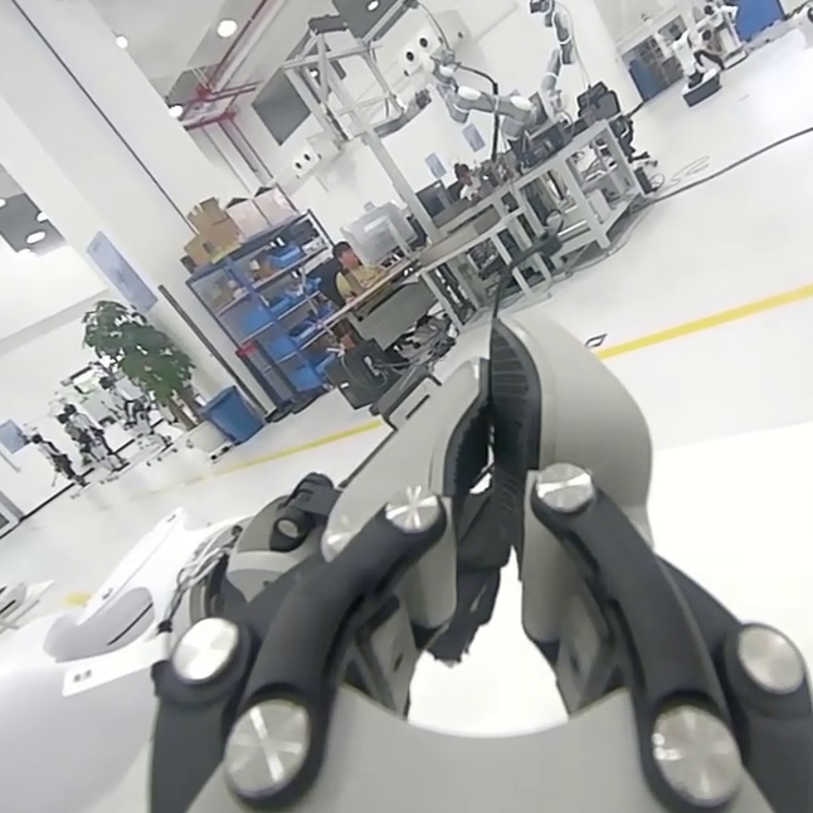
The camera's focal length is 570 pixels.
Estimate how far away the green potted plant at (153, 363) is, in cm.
479.3
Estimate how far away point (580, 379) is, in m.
0.10
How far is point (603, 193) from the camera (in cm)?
441.1
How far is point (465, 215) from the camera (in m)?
4.32
